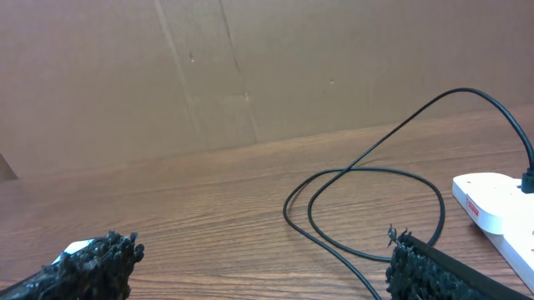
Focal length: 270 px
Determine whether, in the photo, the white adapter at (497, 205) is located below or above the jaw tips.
The white adapter at (497, 205) appears above the jaw tips in the photo.

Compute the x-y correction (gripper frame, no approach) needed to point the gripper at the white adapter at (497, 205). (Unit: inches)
It's 9.0 inches right and 3.5 inches down in the gripper's frame.

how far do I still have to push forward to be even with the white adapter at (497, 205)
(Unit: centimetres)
About 14.7 centimetres.

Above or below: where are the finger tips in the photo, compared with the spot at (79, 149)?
In the photo, the finger tips are below the spot at (79, 149).

